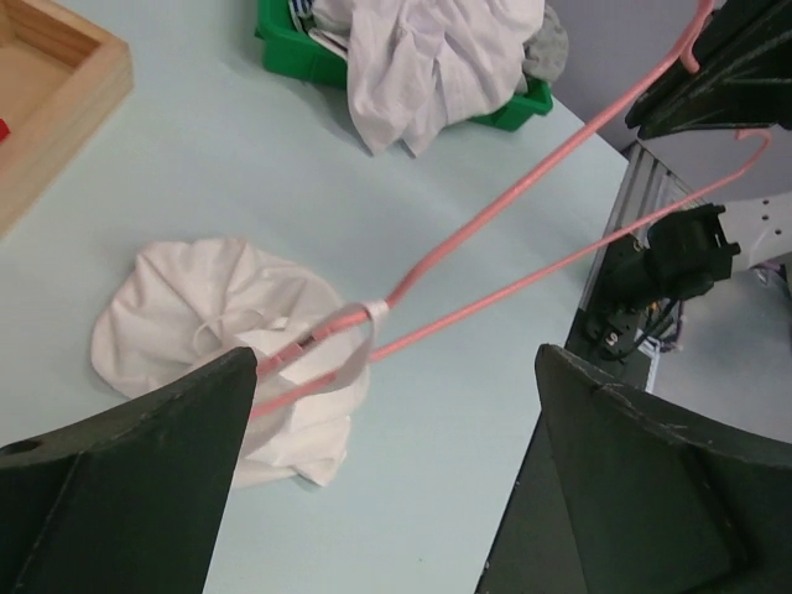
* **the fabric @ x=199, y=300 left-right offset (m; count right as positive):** -0.163
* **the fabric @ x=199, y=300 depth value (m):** 0.398
